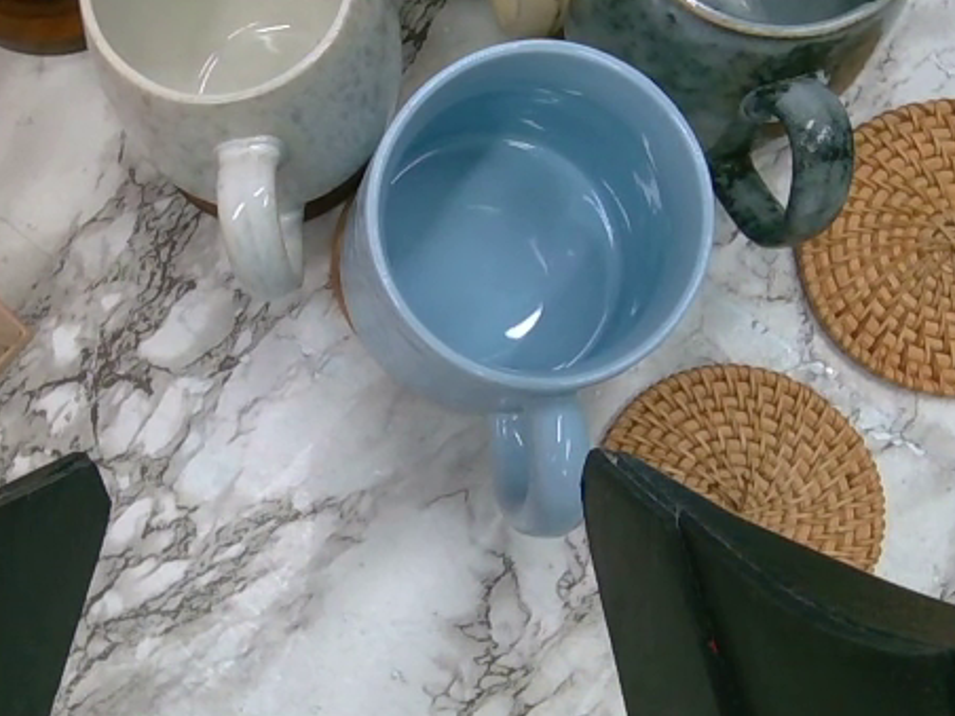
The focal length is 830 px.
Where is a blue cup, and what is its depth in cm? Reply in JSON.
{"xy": [527, 246], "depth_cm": 29.3}
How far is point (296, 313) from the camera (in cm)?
30.7
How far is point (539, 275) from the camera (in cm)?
29.2
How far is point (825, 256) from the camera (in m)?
0.290
